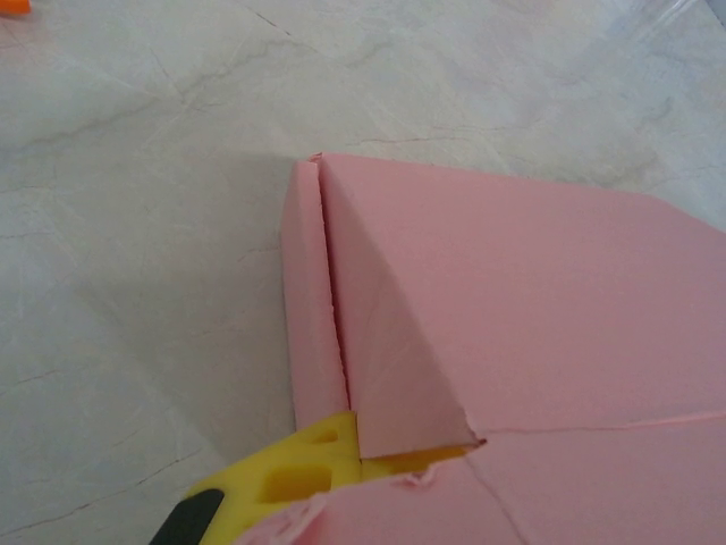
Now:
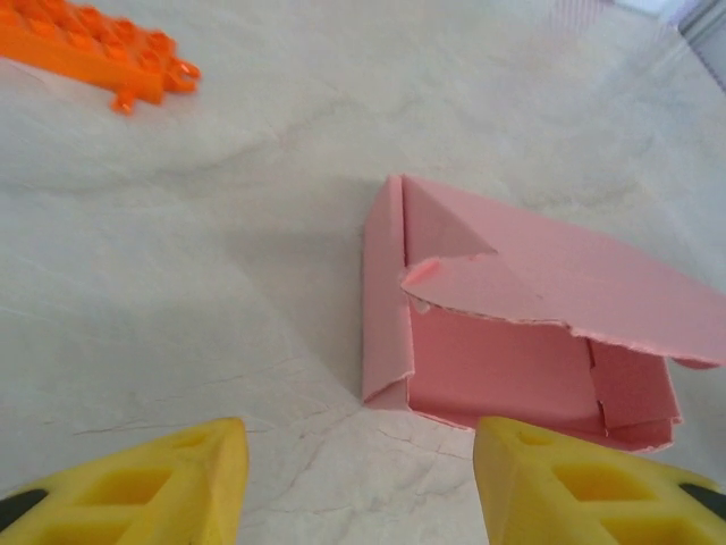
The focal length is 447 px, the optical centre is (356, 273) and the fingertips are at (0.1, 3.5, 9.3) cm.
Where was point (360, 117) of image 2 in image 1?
[306, 64]
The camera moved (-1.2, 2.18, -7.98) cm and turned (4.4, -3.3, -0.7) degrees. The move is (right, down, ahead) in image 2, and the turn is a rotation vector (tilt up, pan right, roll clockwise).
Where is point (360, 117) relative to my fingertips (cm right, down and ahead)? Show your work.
Match in image 1: (306, 64)
Lens distortion: small
With the camera's turn undone = (306, 64) rotated by (-4.4, 3.3, 0.7) degrees = (335, 105)
Parallax in x = 335 - 360 = -25 px
Pixels from centre = 335 - 356 = -21 px
Depth = (focal length × move right - pixels from centre × move ahead) / parallax = (447 × (-1.2) - (-21) × (-7.98)) / (-25) = (-536.4 - 167.58) / (-25) = -703.98 / (-25) = 28.2 cm
Right of the camera = (x - centre x) × depth / focal length = (360 - 356) × 28.2 / 447 = 0.3 cm
Down from the camera = (y - centre y) × depth / focal length = (117 - 273) × 28.2 / 447 = -9.8 cm
Offset = (right, down, depth) - fingertips = (0.3, -9.8, 28.2) - (0.1, 3.5, 9.3) = (0.2, -13.3, 18.9) cm
Would closing now pinch that exact spot? no
